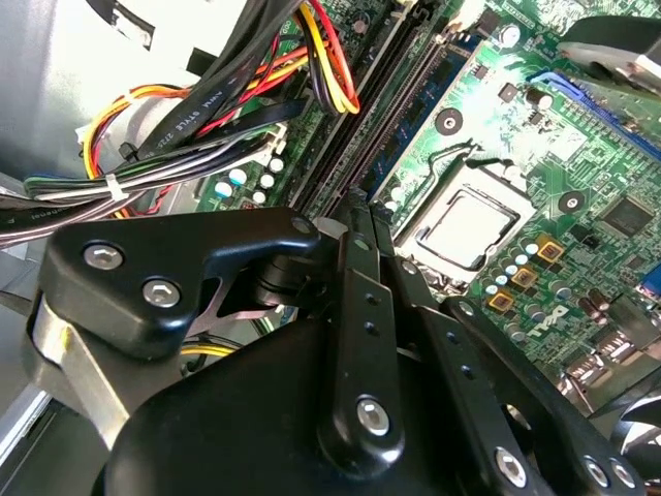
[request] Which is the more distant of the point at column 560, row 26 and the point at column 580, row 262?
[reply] The point at column 580, row 262.
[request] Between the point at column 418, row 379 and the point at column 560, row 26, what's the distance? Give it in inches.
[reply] About 5.9 in.
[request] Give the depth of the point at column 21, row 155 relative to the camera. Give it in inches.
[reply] About 8.0 in.
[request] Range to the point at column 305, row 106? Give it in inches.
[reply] About 6.0 in.
